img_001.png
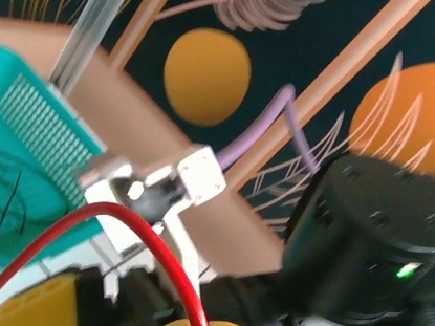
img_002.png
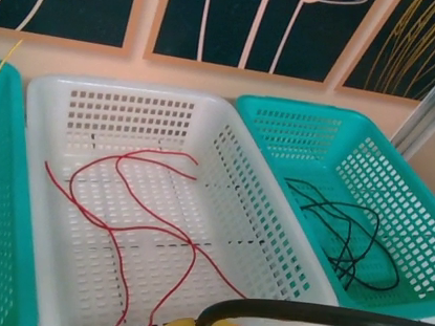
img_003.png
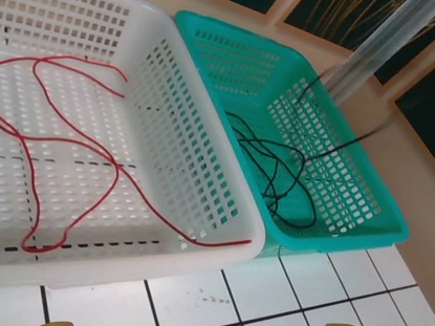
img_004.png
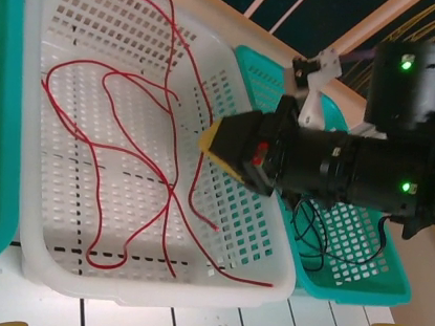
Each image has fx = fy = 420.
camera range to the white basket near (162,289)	0.282 metres
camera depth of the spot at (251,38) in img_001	0.752 metres
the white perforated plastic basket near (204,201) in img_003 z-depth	0.421 metres
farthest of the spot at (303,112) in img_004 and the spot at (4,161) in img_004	the spot at (303,112) in img_004
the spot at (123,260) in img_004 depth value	0.389 metres
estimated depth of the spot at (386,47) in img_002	0.719 metres
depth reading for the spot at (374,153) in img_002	0.681 metres
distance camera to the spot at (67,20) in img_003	0.480 metres
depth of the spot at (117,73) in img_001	0.878 metres
